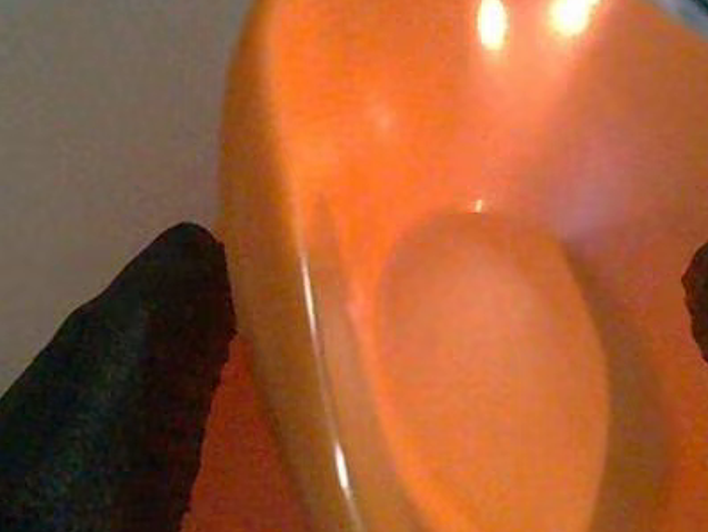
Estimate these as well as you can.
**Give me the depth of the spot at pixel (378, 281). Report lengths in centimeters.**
15.4 centimeters.

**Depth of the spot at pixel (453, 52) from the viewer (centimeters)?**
16.0 centimeters.

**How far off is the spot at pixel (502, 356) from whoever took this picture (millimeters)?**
159 millimeters.

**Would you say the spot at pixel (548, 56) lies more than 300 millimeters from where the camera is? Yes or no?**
No.

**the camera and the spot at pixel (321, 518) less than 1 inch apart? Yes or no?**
No.

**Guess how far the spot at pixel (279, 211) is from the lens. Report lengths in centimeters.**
8.5 centimeters.

